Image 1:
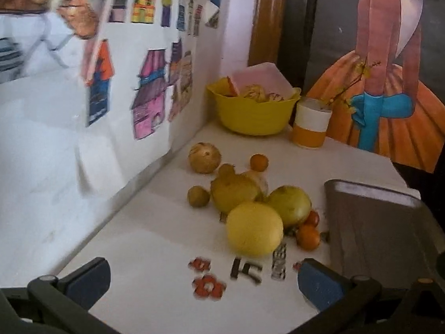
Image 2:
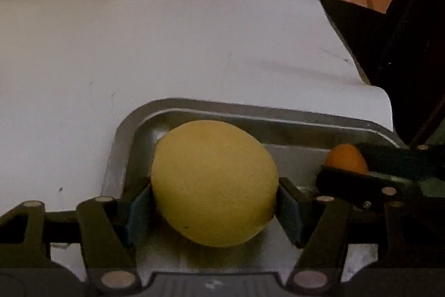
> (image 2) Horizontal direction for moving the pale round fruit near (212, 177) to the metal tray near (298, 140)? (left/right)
right
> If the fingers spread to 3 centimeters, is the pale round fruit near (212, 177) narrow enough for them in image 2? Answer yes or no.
no
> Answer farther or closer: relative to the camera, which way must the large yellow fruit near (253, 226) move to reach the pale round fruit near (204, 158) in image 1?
farther
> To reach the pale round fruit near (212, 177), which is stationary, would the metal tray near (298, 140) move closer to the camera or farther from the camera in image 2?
closer
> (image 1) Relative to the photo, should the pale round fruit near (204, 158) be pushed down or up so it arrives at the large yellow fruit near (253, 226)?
down
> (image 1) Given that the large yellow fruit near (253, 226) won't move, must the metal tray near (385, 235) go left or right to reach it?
left
